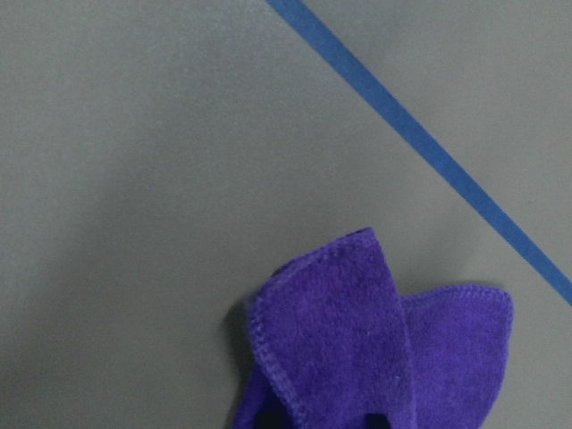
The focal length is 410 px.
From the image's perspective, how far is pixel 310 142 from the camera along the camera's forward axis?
0.160 metres

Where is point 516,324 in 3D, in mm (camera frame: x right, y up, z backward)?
(119, -58, -215)

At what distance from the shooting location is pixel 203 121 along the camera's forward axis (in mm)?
144

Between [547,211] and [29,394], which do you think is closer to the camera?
[29,394]

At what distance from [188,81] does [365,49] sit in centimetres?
7.3

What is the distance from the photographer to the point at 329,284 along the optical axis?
156 millimetres

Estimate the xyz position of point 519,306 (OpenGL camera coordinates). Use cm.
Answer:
(12.1, -4.8, -21.5)

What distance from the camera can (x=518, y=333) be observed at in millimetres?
216

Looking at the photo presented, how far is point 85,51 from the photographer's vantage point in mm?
128

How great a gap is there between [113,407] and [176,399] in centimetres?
2.1

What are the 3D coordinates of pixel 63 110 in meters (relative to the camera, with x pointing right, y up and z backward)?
(-0.069, 0.032, -0.127)

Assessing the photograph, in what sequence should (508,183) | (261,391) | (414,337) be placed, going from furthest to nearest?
(508,183)
(414,337)
(261,391)

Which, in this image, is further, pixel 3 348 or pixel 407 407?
pixel 407 407

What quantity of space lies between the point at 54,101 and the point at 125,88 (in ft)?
0.070

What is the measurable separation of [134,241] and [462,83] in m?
0.155

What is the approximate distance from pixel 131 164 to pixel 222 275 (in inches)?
1.98

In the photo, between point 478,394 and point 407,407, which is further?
point 478,394

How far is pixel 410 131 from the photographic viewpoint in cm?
17.8

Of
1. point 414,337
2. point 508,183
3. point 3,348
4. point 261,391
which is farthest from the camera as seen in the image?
point 508,183

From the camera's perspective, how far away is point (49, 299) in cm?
13.1

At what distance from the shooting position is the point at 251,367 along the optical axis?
0.160 meters

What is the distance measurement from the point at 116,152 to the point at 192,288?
5.3 cm

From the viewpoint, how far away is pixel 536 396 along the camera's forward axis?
22.8 centimetres
